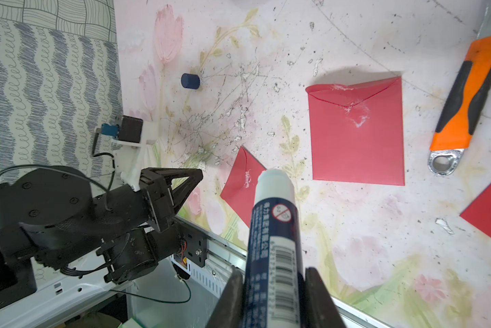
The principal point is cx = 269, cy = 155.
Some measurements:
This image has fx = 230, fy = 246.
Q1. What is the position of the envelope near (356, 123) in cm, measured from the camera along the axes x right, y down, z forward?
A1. (10.2, -3.0, 27.2)

